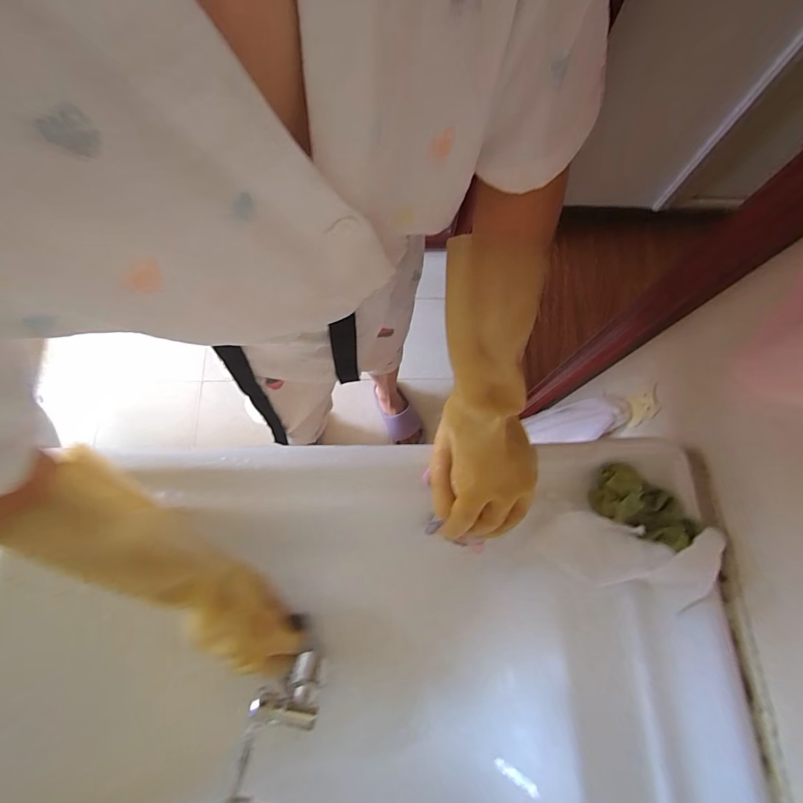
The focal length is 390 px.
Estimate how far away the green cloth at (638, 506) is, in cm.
37.5
